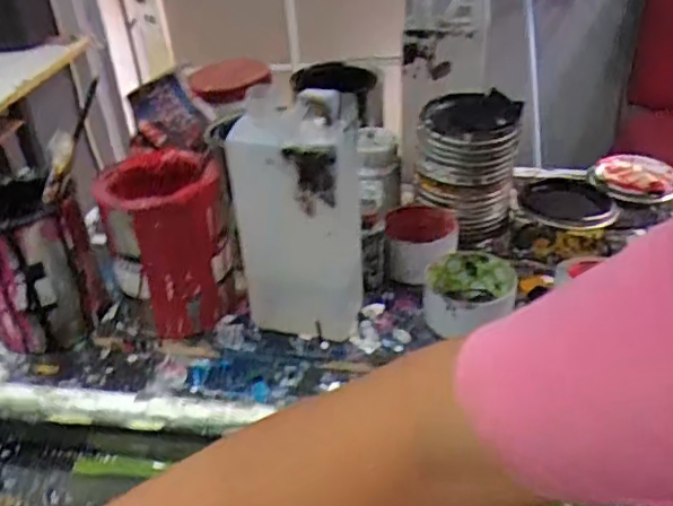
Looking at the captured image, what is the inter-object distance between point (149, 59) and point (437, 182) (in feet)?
5.72

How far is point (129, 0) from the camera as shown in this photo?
2.05 metres

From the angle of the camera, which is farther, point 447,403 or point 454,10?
point 454,10

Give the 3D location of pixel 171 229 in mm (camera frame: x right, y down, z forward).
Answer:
(-140, -20, 553)

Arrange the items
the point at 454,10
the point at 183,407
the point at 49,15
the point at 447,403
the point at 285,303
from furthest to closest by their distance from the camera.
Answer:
the point at 49,15
the point at 454,10
the point at 285,303
the point at 183,407
the point at 447,403

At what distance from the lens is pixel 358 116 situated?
73.4cm

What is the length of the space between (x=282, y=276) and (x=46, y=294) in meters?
0.22

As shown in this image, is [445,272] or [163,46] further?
[163,46]

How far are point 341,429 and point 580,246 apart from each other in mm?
461

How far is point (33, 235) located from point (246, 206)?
0.19 m

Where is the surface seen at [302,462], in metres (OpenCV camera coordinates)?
(-0.016, 0.096, 0.299)

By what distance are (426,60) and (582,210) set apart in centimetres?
25.5

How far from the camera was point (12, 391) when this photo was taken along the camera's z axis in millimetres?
523

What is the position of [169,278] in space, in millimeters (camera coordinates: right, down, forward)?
(-148, 23, 580)

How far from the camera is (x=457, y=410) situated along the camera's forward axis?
28.8cm

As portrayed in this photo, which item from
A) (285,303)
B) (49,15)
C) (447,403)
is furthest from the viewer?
(49,15)

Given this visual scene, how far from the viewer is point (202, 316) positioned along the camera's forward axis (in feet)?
1.99

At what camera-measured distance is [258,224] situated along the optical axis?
540 mm

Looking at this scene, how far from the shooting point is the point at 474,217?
0.70m

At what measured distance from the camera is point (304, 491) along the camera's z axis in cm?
29.9

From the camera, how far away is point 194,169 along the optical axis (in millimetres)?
611

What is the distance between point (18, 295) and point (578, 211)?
24.02 inches

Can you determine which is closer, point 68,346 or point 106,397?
point 106,397
